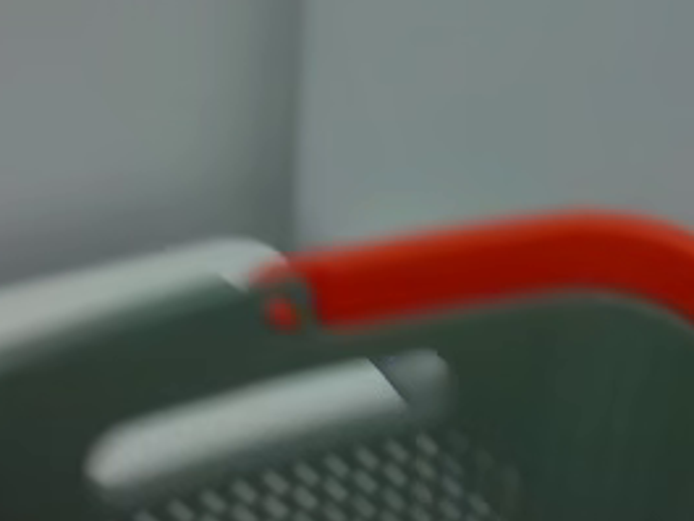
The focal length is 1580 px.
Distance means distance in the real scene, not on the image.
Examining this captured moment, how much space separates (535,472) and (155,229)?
35.2 cm

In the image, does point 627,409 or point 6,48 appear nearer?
point 627,409

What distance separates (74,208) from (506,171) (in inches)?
10.34

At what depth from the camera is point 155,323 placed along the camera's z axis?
437mm

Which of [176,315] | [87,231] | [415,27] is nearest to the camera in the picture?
[176,315]

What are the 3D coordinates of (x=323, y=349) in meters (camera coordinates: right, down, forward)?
(-0.007, 0.026, 0.469)

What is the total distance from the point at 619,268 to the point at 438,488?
0.310 ft

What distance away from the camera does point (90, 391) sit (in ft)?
1.428

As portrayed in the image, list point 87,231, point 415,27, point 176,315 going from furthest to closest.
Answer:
1. point 87,231
2. point 415,27
3. point 176,315

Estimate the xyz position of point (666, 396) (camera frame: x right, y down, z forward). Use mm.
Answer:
(100, 43, 492)

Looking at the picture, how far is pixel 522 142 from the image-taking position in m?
0.608

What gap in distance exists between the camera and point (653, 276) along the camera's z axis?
0.483 meters

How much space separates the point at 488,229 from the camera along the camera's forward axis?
479 millimetres

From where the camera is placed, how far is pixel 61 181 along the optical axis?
78.4cm

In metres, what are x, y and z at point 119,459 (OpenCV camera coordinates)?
(-0.093, 0.082, 0.663)

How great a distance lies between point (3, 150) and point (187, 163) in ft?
0.309

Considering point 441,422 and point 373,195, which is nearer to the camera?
point 441,422

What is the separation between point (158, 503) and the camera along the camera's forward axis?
474 mm

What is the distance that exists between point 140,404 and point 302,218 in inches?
15.01

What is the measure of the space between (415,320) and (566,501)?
9.7 cm

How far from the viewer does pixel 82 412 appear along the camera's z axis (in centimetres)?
43.8

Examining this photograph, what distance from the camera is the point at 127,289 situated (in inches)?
30.52

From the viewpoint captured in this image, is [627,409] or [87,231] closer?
[627,409]
